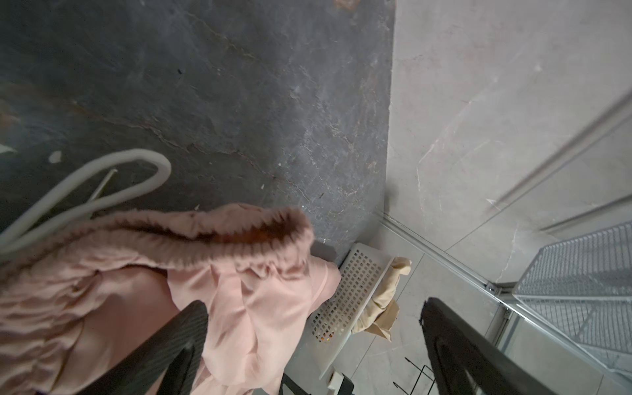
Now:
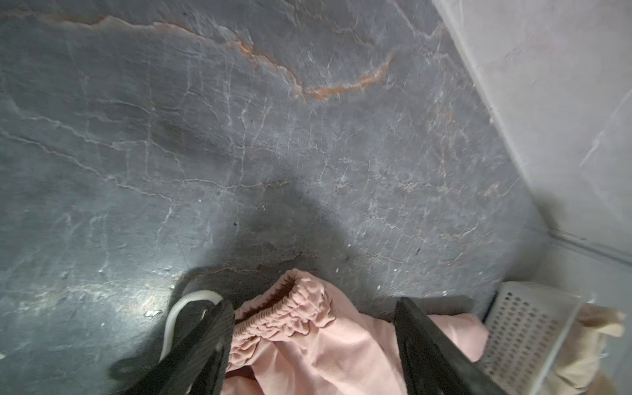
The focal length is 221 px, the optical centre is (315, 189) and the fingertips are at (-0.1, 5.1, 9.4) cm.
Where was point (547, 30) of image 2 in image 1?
[442, 48]
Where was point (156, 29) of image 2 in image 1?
out of view
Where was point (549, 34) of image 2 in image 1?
[442, 52]
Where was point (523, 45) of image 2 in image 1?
[426, 54]
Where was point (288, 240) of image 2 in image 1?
[231, 129]
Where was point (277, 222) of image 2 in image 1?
[227, 99]
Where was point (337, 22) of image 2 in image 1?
out of view
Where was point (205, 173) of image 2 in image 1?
out of view
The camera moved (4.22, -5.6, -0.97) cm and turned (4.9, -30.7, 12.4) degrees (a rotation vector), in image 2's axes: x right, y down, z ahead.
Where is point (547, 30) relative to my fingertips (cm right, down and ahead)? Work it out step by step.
In image 1: (442, 48)
Lens distortion: small
Without the rotation = (442, 48) rotated by (-4.9, 30.7, -12.4) degrees = (610, -55)
Shift in y = -55 - 30 = -85 px
Pixels from centre = -55 - 189 = -244 px
Depth = (focal length · move down - pixels from centre · move ahead) / shift = (221 · (-5.6) - (-244) · (-0.97)) / (-85) = (-1237.6 - 236.68) / (-85) = -1474.28 / (-85) = 17.3 cm
Right of the camera ≈ 18.2 cm
Down from the camera ≈ -11.6 cm
From the fingertips = (right, down, depth) - fingertips = (18.2, -11.6, 17.3) - (-0.1, 5.1, 9.4) = (18.3, -16.7, 7.9) cm
Would the fingertips close on that exact spot? no
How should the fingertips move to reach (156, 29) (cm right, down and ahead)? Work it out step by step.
In image 1: out of view, so can't triangulate
Estimated depth ≈ 9.9 cm
Right of the camera ≈ -7.2 cm
Down from the camera ≈ -6.7 cm
From the fingertips = (right, down, depth) - fingertips = (-7.2, -6.7, 9.9) - (-0.1, 5.1, 9.4) = (-7.1, -11.8, 0.5) cm
Would the fingertips close on that exact spot? no
